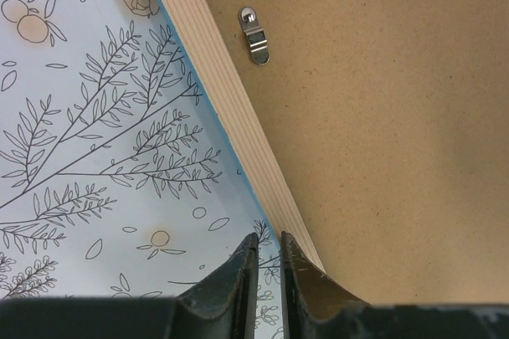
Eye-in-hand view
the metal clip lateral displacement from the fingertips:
Left by 0.2 in
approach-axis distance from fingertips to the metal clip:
2.2 in
